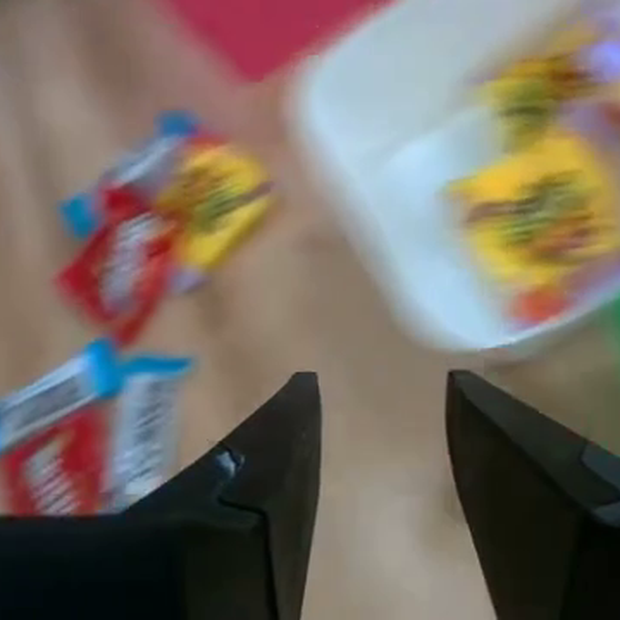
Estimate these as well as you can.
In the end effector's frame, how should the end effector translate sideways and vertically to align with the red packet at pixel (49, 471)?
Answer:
17.2 centimeters left / 13.6 centimeters down
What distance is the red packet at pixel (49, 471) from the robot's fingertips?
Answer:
27.0 centimeters
